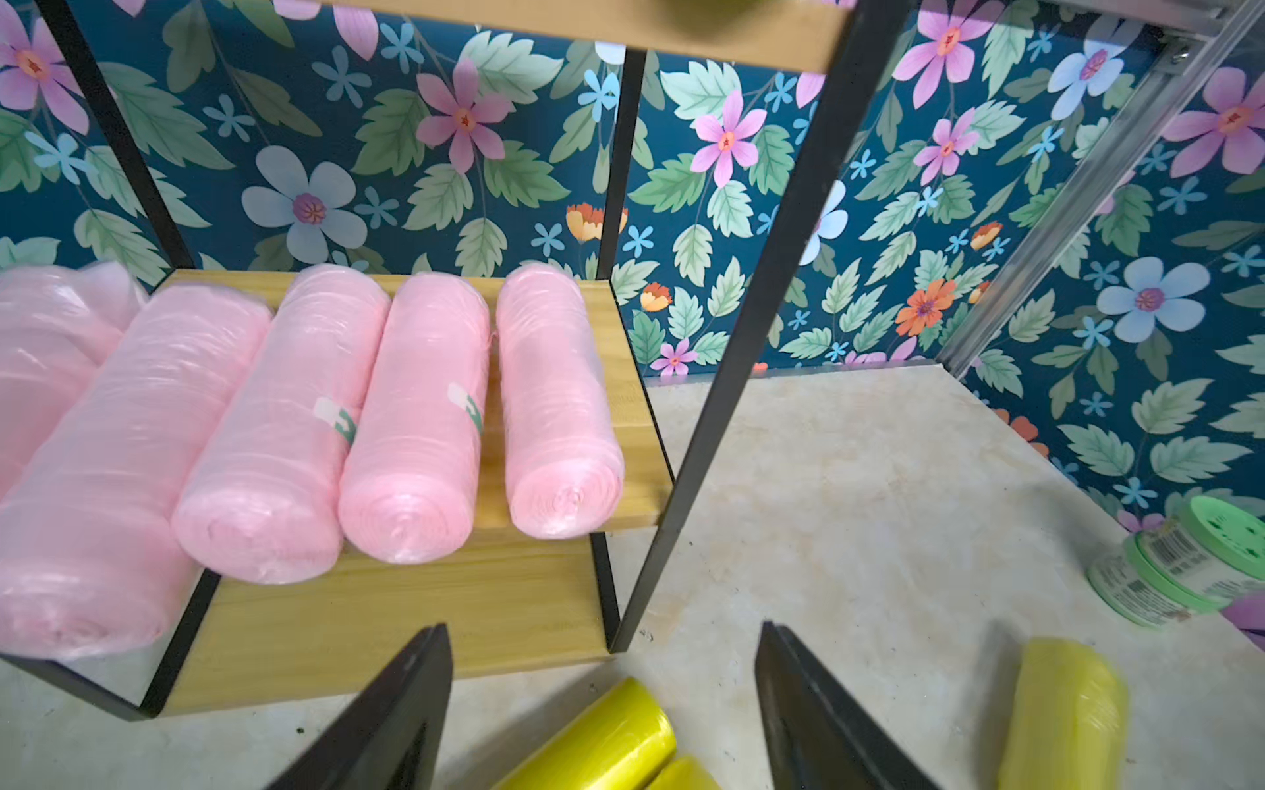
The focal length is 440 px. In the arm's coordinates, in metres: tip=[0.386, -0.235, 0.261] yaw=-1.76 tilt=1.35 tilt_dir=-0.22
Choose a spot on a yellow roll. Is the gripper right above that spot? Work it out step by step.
Yellow roll: pixel (617, 744)
Where the gripper would land: below the image
Offset right in the image ≈ 0.032 m
Offset up in the image ≈ 0.035 m
Image right, in the arm's axes = (cos(yaw), sin(yaw)) = (cos(-1.76), sin(-1.76)) = (-0.188, -0.982)
Image up, in the arm's axes = (-sin(yaw), cos(yaw)) = (0.982, -0.188)
Move = offset right × image right + offset up × image up = 0.032 × (-0.188, -0.982) + 0.035 × (0.982, -0.188) = (0.028, -0.038) m
New position = tip + move = (0.386, -0.235) + (0.028, -0.038) = (0.414, -0.273) m
Length of the move = √(0.028² + (-0.038)²) = 0.047 m
Lined up (within 0.02 m)? 0.047 ≥ 0.02, so no
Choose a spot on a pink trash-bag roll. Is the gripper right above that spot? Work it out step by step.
Pink trash-bag roll: pixel (410, 475)
Where the gripper would land: below the image
Offset right in the image ≈ -0.064 m
Offset up in the image ≈ 0.055 m
Image right, in the arm's axes = (cos(yaw), sin(yaw)) = (cos(-1.76), sin(-1.76)) = (-0.188, -0.982)
Image up, in the arm's axes = (-sin(yaw), cos(yaw)) = (0.982, -0.188)
Move = offset right × image right + offset up × image up = -0.064 × (-0.188, -0.982) + 0.055 × (0.982, -0.188) = (0.066, 0.053) m
New position = tip + move = (0.386, -0.235) + (0.066, 0.053) = (0.452, -0.182) m
Length of the move = √(0.066² + 0.053²) = 0.085 m
Lined up (within 0.02 m)? 0.085 ≥ 0.02, so no
